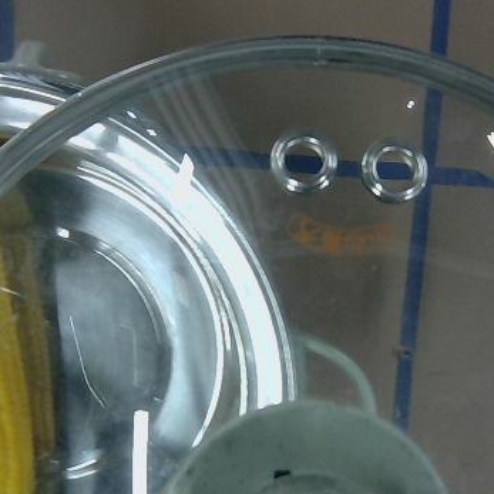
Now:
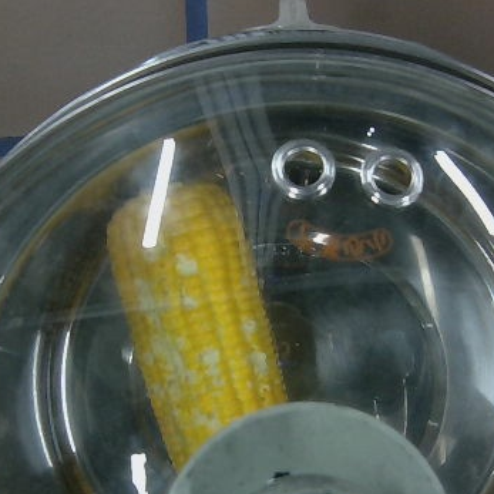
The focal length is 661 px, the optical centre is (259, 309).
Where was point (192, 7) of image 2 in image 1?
[2, 26]
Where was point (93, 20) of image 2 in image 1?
out of view
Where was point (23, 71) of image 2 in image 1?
out of view
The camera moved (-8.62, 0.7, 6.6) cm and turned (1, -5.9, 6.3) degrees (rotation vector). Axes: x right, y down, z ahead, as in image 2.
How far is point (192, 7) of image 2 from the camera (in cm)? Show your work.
Same point in image 1: (2, 26)
Lens distortion: small
With the camera's turn undone = (2, 26) rotated by (-1, 5.9, -6.3) degrees = (52, 74)
Parallax in x = 52 - 192 = -140 px
Pixels from centre = 52 - 259 = -207 px
Depth = (focal length * move right - pixels from centre * move ahead) / parallax = (661 * (-8.62) - (-207) * 6.6) / (-140) = (-5697.82 - (-1366.2)) / (-140) = -4331.62 / (-140) = 30.9 cm
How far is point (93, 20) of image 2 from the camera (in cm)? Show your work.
Same point in image 1: out of view, so can't triangulate
Depth by eye: about 30.5 cm
